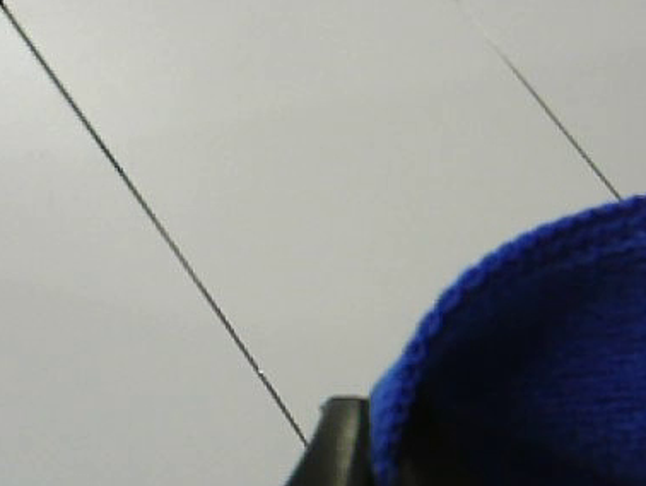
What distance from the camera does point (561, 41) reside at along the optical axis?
848 mm

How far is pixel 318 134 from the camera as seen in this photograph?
34.08 inches

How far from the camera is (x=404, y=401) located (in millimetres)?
108

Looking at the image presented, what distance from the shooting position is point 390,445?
10.0 cm

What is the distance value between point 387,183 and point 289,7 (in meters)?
0.215

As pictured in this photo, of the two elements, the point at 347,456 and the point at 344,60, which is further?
the point at 344,60

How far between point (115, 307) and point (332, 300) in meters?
0.219

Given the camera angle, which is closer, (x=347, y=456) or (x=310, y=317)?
(x=347, y=456)

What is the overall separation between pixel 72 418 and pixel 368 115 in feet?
1.380

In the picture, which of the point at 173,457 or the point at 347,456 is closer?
the point at 347,456

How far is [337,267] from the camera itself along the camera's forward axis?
84.3 cm

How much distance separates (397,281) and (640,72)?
323 millimetres

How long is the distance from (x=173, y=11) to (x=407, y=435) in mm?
862

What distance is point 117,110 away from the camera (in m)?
0.897

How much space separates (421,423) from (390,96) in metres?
0.778

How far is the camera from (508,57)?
0.852m

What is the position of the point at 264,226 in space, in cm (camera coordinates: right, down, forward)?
(-6.0, -1.7, 85.9)

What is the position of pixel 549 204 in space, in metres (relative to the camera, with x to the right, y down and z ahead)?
(0.225, -0.038, 0.828)

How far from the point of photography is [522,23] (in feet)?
2.807

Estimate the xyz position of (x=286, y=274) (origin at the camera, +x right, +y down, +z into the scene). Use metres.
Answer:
(-0.037, 0.032, 0.848)

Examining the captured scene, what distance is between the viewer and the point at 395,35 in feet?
2.855
